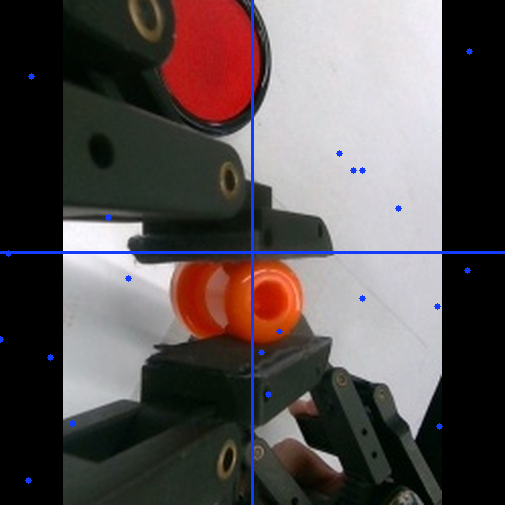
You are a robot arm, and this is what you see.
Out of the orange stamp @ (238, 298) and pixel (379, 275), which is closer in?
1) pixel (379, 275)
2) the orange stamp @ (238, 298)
2)
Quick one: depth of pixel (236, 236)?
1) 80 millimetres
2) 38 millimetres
1)
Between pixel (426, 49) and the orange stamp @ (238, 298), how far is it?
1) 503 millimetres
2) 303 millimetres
2)
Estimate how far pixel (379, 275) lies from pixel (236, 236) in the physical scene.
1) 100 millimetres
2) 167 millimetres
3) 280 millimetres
3)
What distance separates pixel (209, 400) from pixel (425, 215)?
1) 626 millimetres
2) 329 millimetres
2)
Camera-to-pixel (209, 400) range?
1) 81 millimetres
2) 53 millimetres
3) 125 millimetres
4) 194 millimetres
1)
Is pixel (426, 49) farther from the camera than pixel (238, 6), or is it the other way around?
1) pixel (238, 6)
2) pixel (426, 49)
2)
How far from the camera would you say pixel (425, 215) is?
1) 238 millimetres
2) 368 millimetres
2)
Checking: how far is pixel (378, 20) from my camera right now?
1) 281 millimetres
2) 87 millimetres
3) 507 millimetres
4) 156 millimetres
1)
